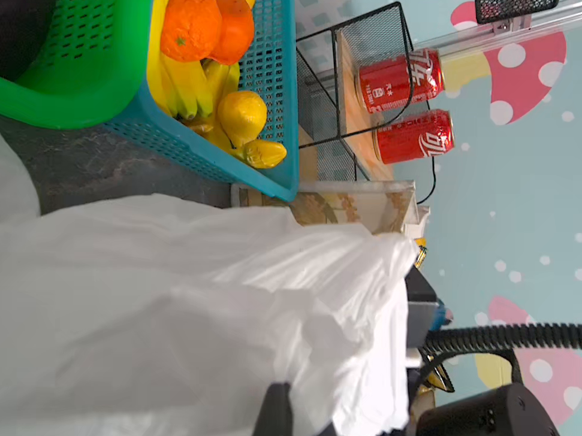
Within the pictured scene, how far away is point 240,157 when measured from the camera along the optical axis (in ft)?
1.410

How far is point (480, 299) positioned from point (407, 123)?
1.124 ft

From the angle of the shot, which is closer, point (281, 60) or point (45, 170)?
point (45, 170)

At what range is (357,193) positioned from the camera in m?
0.484

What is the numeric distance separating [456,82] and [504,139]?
0.145 m

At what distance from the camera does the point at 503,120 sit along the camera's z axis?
2.472ft

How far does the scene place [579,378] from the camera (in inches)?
25.97

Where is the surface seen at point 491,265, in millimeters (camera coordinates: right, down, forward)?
(359, 76, 732)

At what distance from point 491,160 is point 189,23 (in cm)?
62.3

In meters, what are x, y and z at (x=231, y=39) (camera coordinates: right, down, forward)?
(-0.065, -0.185, 0.427)

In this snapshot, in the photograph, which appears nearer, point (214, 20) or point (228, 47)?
point (214, 20)

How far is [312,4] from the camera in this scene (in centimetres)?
67.9

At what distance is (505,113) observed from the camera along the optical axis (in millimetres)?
753

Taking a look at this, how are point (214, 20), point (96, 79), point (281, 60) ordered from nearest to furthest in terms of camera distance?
point (96, 79) → point (214, 20) → point (281, 60)

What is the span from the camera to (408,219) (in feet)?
1.454

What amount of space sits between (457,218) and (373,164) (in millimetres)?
259

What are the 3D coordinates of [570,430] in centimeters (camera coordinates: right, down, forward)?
(43.5, 30.6, 65.8)

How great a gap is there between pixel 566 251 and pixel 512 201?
11.2 cm

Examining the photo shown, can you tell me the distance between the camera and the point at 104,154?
14.24 inches

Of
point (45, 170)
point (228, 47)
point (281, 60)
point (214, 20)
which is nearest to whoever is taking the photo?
point (45, 170)

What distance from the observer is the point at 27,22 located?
24.1 cm

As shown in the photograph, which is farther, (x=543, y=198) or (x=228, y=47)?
(x=543, y=198)

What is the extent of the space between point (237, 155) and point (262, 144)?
0.102 ft
